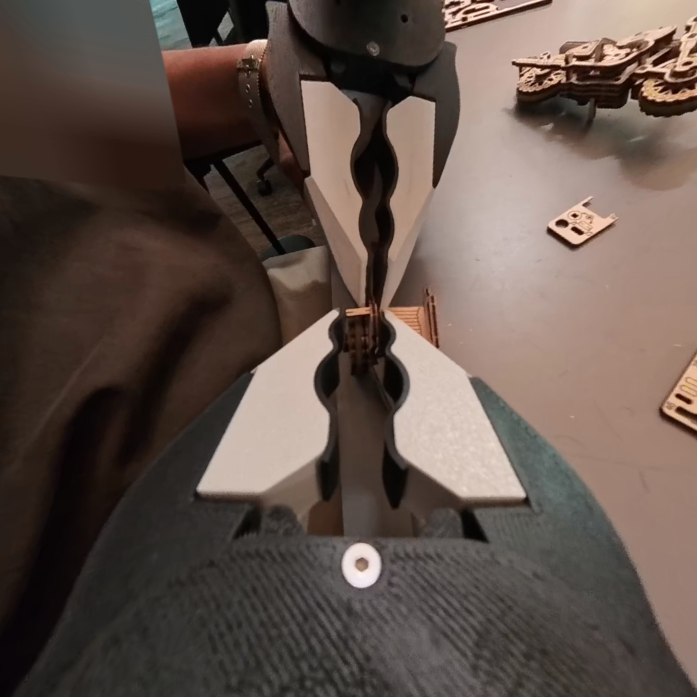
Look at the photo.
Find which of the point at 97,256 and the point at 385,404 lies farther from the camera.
the point at 97,256
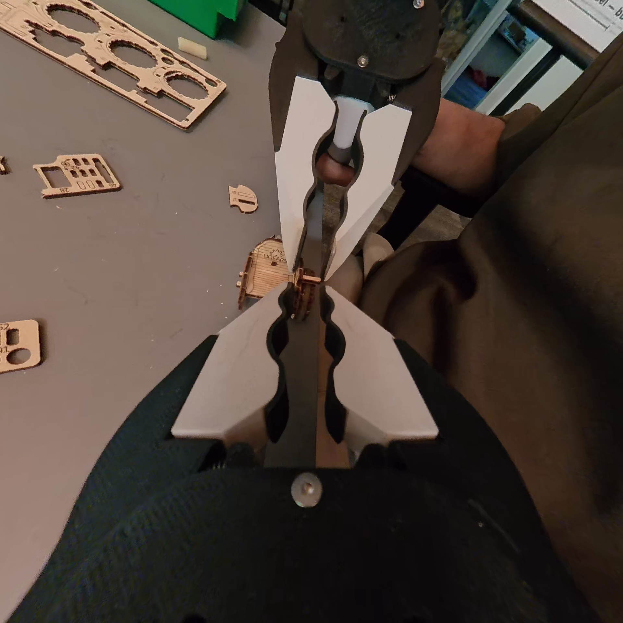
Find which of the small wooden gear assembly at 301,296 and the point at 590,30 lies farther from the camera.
the point at 590,30
